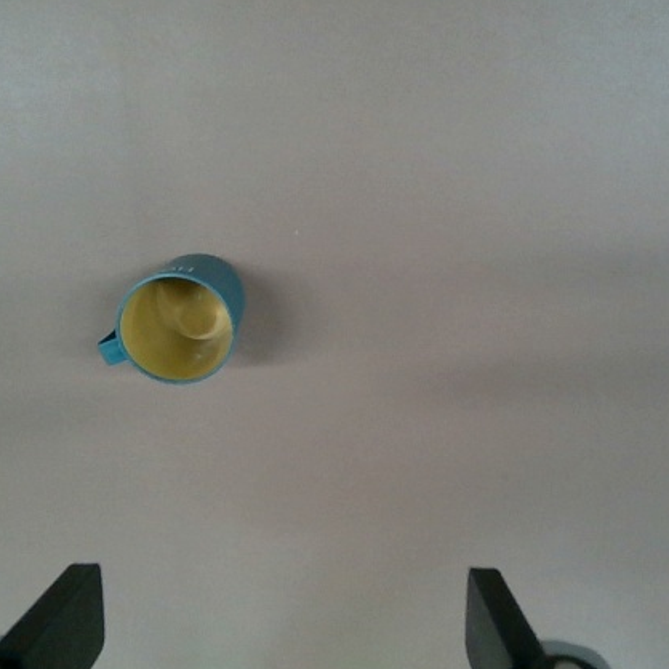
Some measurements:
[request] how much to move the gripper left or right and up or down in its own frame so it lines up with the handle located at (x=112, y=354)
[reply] 147 mm to the left, then 27 mm up.
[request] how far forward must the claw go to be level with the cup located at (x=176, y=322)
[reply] Roughly 377 mm.
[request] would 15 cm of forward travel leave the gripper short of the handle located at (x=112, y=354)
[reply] Yes.
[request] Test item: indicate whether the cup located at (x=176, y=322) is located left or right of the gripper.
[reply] Left.
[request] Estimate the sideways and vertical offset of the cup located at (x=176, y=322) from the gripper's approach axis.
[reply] 119 mm to the left, then 46 mm up.
